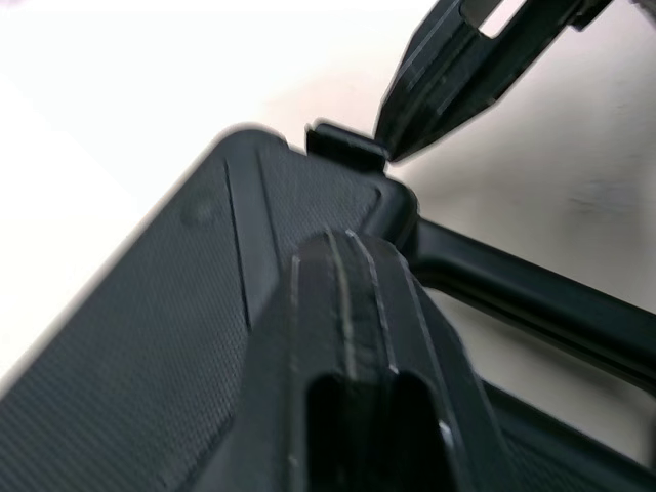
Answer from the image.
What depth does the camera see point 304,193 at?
Approximately 10.9 cm.

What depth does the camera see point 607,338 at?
Approximately 10.1 cm.

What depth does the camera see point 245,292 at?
Approximately 9.2 cm.

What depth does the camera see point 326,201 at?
Approximately 10.6 cm.

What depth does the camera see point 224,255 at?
Approximately 9.9 cm.

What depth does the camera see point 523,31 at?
Approximately 11.1 cm.

